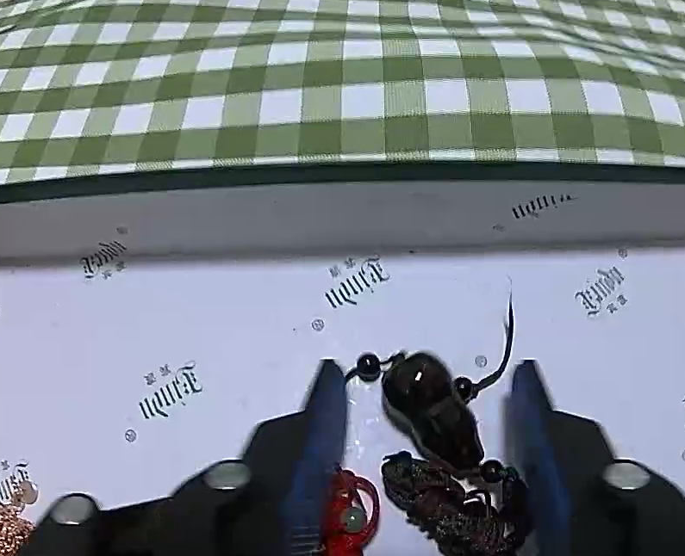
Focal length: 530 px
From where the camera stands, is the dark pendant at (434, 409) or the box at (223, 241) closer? the dark pendant
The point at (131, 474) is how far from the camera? 4.9 inches
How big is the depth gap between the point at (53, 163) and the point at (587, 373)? 1.7 inches
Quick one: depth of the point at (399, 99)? 6.9 inches
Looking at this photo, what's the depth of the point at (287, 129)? 6.9 inches
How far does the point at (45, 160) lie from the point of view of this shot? 6.9 inches
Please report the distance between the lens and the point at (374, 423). 5.1 inches
